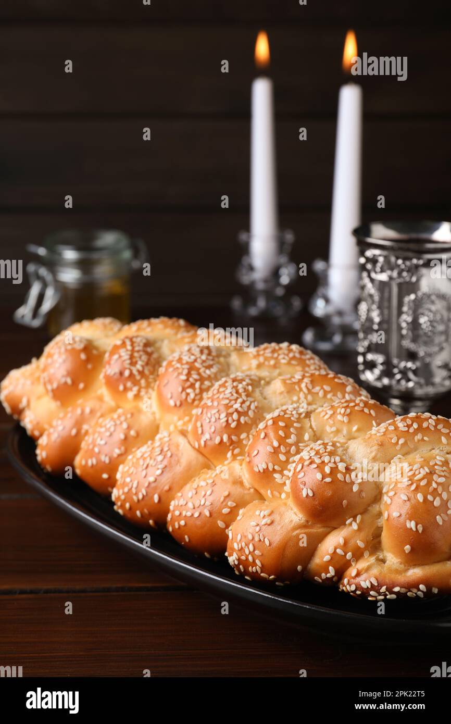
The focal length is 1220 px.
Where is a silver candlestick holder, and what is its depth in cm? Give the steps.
Pixel: (332, 312)
Opposite edges: (330, 352), (336, 267)
Size in the image = sqrt((336 - 330)^2 + (352 - 267)^2) = 85 px
Real size ≈ 6.3 cm
Distance = focal length * real size / size in the image = 1220 * 6.3 / 85 = 90.4 cm
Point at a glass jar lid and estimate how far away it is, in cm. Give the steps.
Pixel: (86, 254)
Opposite edges: (28, 250), (133, 254)
Size in the image = sqrt((133 - 28)^2 + (254 - 250)^2) = 105 px
Real size ≈ 7.8 cm
Distance = focal length * real size / size in the image = 1220 * 7.8 / 105 = 90.6 cm
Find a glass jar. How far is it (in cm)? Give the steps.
Pixel: (80, 277)
Opposite edges: (14, 315), (142, 244)
Size in the image = sqrt((142 - 14)^2 + (315 - 244)^2) = 146 px
Real size ≈ 11.1 cm
Distance = focal length * real size / size in the image = 1220 * 11.1 / 146 = 92.8 cm
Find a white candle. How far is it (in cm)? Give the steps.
Pixel: (346, 192)
Opposite edges: (341, 309), (350, 31)
Size in the image = sqrt((350 - 341)^2 + (309 - 31)^2) = 278 px
Real size ≈ 20.3 cm
Distance = focal length * real size / size in the image = 1220 * 20.3 / 278 = 89.1 cm
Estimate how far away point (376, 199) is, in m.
1.151
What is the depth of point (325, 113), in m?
1.117
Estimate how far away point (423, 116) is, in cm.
112.9
